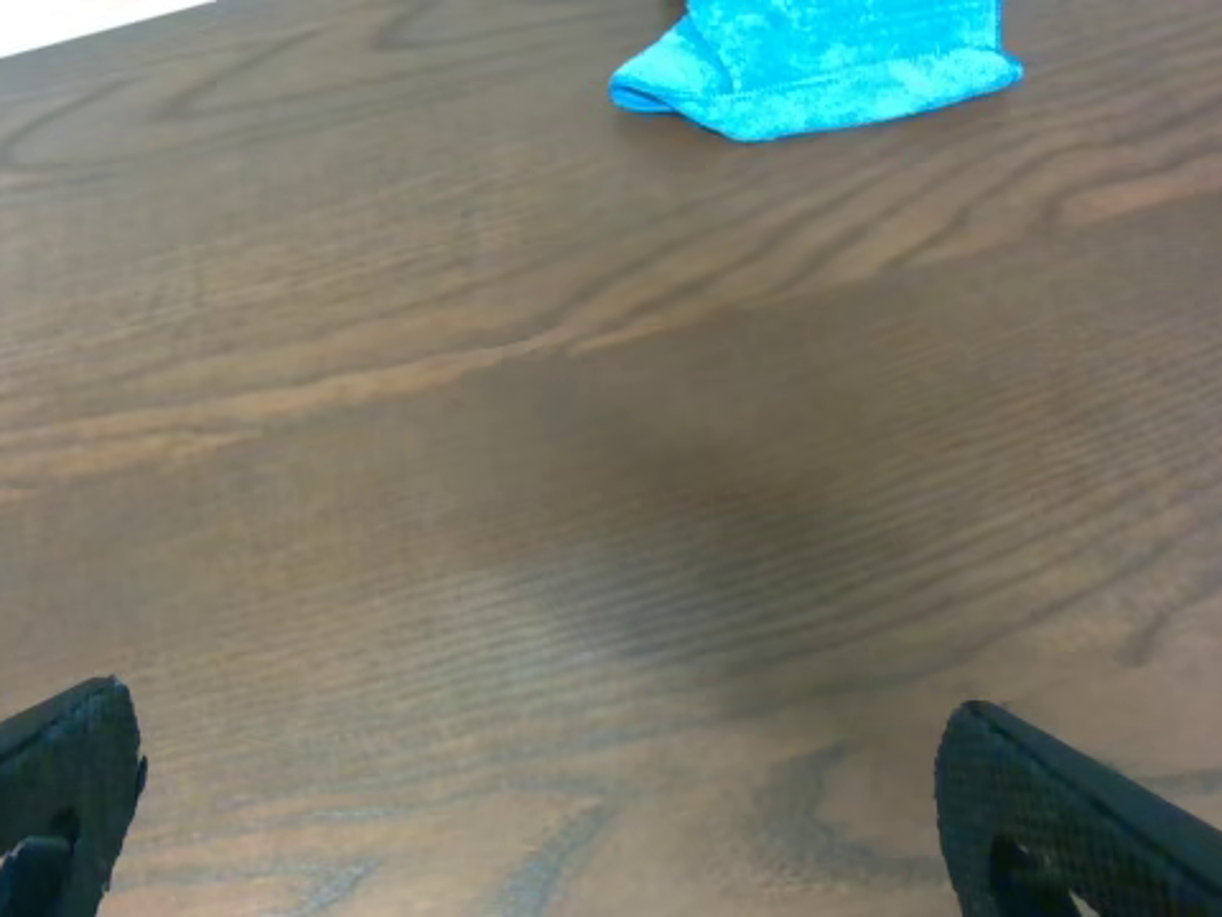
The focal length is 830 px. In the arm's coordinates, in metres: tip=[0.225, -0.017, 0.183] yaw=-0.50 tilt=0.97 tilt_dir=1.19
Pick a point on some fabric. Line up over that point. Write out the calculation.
Fabric: at (772, 67)
Spot straight below the gripper: (634, 873)
Error right in the picture ≈ 0.086 m
Error up in the picture ≈ 0.355 m
Picture right, in the arm's axes = (cos(yaw), sin(yaw)) = (cos(-0.50), sin(-0.50)) = (0.878, -0.479)
Picture up, in the arm's axes = (-sin(yaw), cos(yaw)) = (0.479, 0.878)
Move = error right × picture right + error up × picture up = 0.086 × (0.878, -0.479) + 0.355 × (0.479, 0.878) = (0.246, 0.270) m
Goal = tip + move = (0.225, -0.017) + (0.246, 0.270) = (0.471, 0.253) m
Distance to move = √(0.246² + 0.270²) = 0.365 m
Lined up to begin with (within 0.02 m)? 0.365 ≥ 0.02, so no
